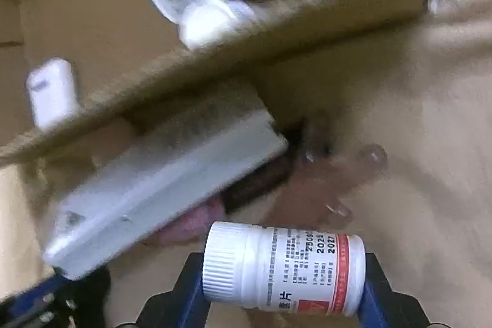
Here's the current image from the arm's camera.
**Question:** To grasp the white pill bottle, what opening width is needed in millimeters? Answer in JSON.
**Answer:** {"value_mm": 25}

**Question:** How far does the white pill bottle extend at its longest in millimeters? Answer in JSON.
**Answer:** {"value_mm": 47}

